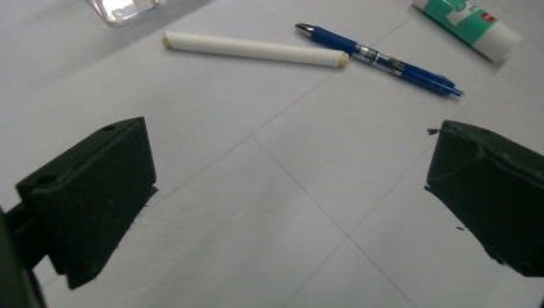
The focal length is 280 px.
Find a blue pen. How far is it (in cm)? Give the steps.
Position in the image: (377, 59)
Edge pixels: (295, 24), (462, 94)
Size in pixels = sqrt((462 - 295)**2 + (94 - 24)**2) = 181 px
Real size ~ 14.9 cm
Depth = focal length * real size / size in pixels = 280 * 14.9 / 181 = 23.0 cm
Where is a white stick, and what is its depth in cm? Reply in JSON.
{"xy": [256, 50], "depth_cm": 21.9}
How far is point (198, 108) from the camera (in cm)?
20.0
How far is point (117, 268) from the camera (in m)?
0.15
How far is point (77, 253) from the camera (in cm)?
6.1
